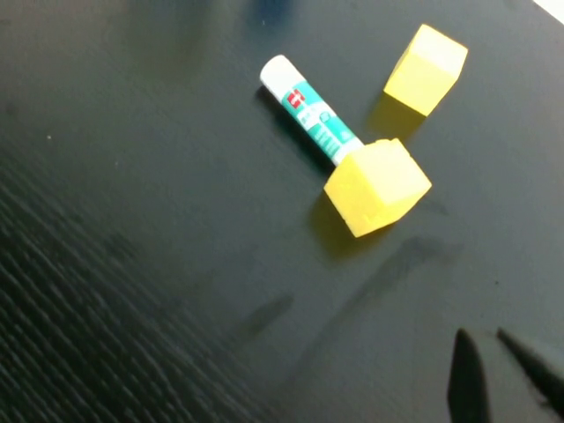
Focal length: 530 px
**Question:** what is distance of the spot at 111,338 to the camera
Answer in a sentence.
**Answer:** It's roughly 20.7 centimetres from the lens.

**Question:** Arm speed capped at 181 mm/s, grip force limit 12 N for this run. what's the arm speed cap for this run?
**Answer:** 181 mm/s

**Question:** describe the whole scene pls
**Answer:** A dark, slightly smudged surface holds two yellow cubes and a white and teal tube, with one cube right by the end of the tube. A ridged black area fills the lower left, and blurry dark gripper fingers show at the lower right.

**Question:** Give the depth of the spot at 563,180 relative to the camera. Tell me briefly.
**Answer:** Close to 36.9 centimetres.

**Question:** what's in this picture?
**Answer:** Two yellow cubes and a white and teal glue-stick-like tube on a dark surface.

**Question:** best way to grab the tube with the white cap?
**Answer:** Pinch across its narrow width, gently

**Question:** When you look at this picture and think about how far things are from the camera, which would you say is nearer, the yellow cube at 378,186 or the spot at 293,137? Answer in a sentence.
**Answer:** The yellow cube at 378,186 is nearer.

